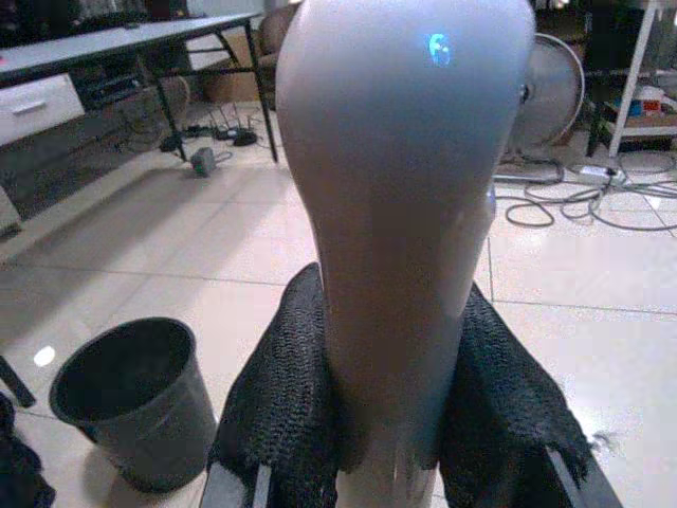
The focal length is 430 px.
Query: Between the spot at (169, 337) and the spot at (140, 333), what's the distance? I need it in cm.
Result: 5.6 cm.
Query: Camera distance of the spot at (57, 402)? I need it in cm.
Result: 69.2 cm.
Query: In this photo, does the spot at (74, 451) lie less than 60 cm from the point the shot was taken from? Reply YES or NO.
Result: NO.
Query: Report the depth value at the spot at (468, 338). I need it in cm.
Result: 6.6 cm.
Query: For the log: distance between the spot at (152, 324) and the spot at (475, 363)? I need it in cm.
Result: 82.9 cm.
